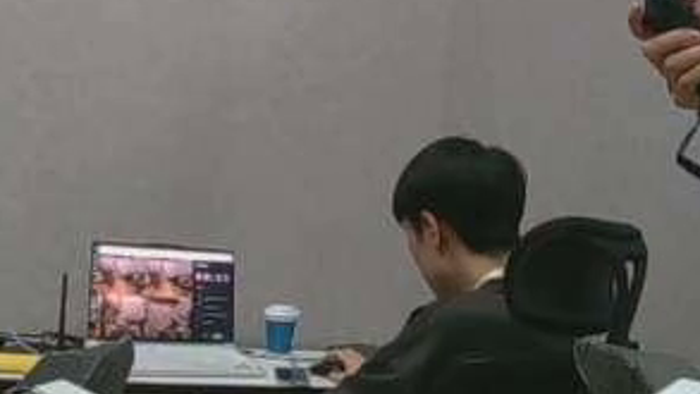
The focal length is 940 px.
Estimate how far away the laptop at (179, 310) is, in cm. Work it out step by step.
True size ≈ 34.3 cm
Opposite edges: (89, 310), (232, 310)
Size in pixels = 232 − 89 = 143 px
Depth = focal length × true size / size in pixels = 940 × 34.3 / 143 = 225.5 cm
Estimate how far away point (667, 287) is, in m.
1.69
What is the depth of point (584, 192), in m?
1.98
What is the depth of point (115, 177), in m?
2.40
